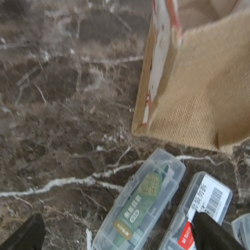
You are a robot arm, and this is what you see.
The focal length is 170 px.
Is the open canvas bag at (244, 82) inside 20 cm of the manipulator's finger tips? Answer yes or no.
Yes
